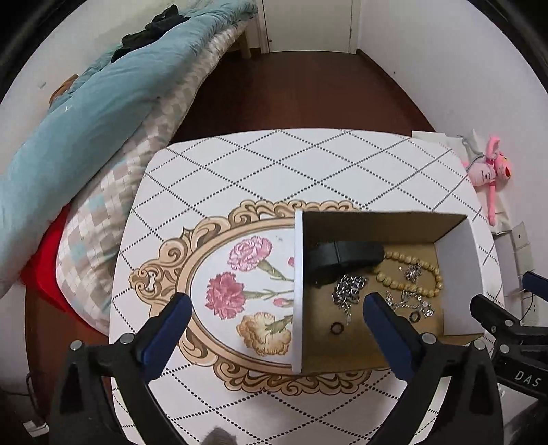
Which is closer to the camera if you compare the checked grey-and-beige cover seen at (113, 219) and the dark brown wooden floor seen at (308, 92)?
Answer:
the checked grey-and-beige cover
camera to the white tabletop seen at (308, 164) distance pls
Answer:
about 263mm
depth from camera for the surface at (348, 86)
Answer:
about 1088mm
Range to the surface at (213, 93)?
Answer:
about 1138mm
